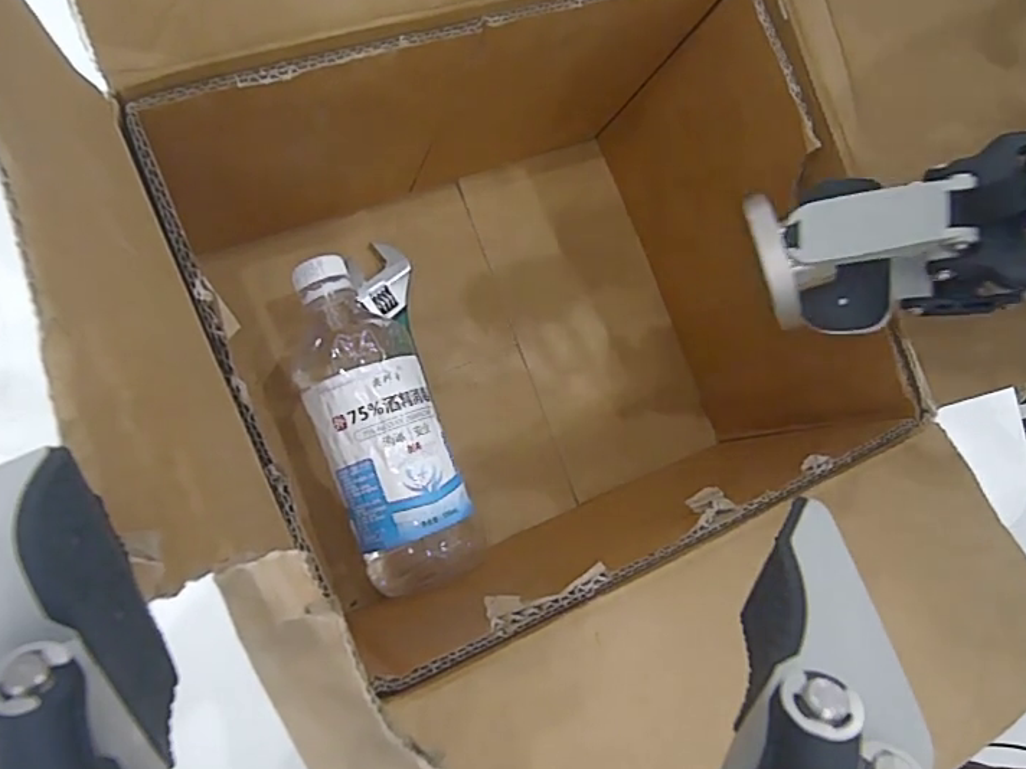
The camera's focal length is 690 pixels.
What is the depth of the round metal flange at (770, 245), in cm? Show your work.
Real size ≈ 5.6 cm
Endpoints: (756, 195), (794, 328)
Apparent size = √((794 - 756)² + (328 - 195)²) = 138 px
Depth = focal length · real size / apparent size = 690 · 5.6 / 138 = 28.0 cm
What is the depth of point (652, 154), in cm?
42.2
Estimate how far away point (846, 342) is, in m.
0.347
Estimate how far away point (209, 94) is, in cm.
25.1
